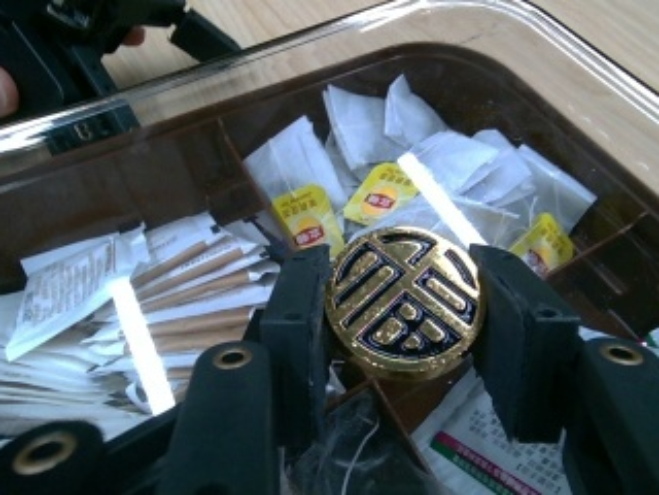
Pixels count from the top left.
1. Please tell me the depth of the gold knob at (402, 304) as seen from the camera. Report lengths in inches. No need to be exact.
The estimated depth of the gold knob at (402, 304) from the camera is 4in.
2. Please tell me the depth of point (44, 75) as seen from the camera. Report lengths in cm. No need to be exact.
From the viewpoint of this photo, point (44, 75) is 19cm away.
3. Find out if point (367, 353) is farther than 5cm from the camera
yes
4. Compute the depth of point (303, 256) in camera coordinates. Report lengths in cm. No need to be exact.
The estimated depth of point (303, 256) from the camera is 10cm.
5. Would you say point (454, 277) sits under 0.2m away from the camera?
yes
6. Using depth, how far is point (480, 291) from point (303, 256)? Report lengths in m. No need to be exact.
Going straight from point (480, 291) to point (303, 256) covers 0.04m.
